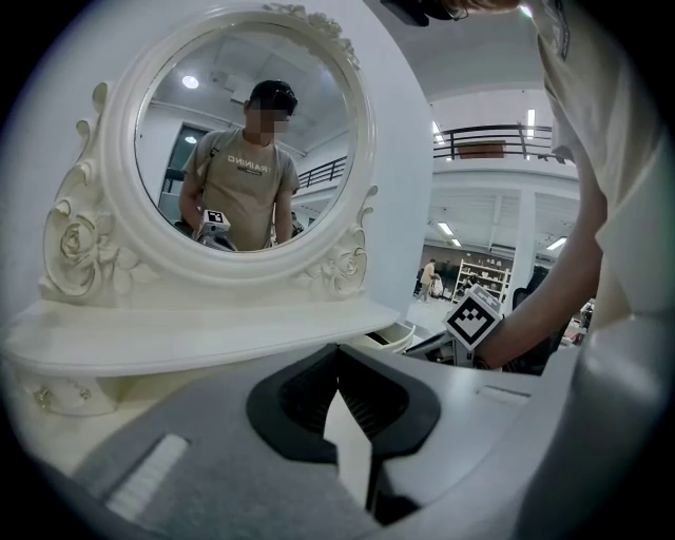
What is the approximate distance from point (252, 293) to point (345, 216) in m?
0.256

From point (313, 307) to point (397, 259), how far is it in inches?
17.22

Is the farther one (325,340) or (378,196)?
(378,196)

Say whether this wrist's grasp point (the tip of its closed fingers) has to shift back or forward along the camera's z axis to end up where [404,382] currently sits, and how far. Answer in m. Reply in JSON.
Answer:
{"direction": "back", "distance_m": 0.053}

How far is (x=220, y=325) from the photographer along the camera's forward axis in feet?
0.635

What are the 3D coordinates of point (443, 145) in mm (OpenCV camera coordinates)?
(2169, -2509, 2406)

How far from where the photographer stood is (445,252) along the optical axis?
4983 millimetres

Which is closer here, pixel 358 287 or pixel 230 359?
pixel 230 359

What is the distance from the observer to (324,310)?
33.9cm

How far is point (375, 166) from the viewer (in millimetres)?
408

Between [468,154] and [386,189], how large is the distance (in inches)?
133.18

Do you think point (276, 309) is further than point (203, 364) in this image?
Yes

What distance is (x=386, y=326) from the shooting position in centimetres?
33.5

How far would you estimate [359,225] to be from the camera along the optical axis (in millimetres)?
405

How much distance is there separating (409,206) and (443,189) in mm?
2799

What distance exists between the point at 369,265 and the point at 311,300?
0.230 metres

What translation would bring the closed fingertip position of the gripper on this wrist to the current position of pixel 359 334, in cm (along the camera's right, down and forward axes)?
(3.2, 7.2, 17.0)

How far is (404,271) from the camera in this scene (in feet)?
2.373

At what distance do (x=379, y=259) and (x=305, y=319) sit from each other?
346mm

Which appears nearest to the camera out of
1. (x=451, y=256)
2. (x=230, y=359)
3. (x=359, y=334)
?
(x=230, y=359)

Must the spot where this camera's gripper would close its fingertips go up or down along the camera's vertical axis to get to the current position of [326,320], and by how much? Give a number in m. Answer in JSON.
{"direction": "down", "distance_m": 0.047}

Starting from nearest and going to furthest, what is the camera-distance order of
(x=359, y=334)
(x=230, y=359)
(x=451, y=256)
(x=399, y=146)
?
(x=230, y=359)
(x=359, y=334)
(x=399, y=146)
(x=451, y=256)

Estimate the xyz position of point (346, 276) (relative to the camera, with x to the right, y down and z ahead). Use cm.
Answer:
(2.2, 2.3, 38.7)

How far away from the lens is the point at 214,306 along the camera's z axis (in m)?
0.221

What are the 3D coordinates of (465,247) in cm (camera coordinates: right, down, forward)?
(438.0, -68.9, 455.3)

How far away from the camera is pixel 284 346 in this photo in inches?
7.60

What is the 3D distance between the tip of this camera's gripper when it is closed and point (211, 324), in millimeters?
207
